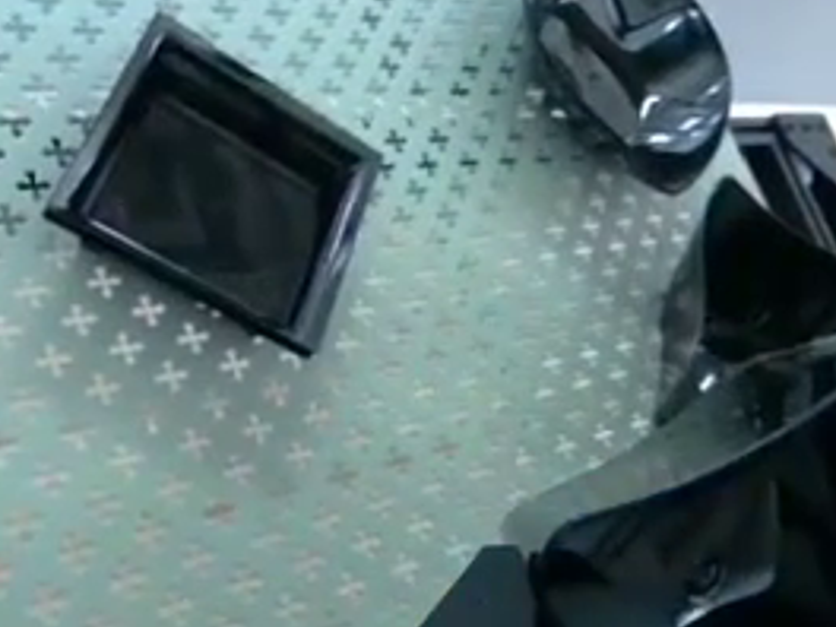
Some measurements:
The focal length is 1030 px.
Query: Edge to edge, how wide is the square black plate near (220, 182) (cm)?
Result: 6.1 cm.
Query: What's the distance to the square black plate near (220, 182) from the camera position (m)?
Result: 0.233 m.
